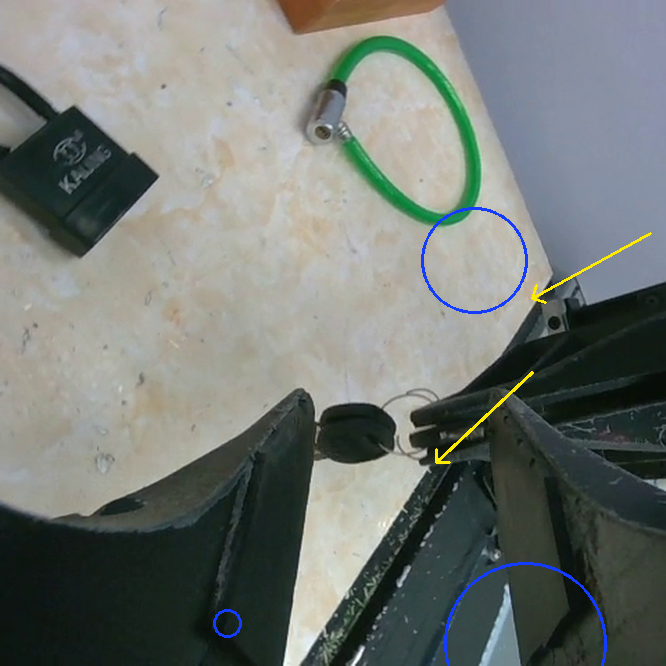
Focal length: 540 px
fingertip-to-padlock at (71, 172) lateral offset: Left by 14.8 centimeters.
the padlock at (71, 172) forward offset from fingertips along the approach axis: 12.5 centimeters.
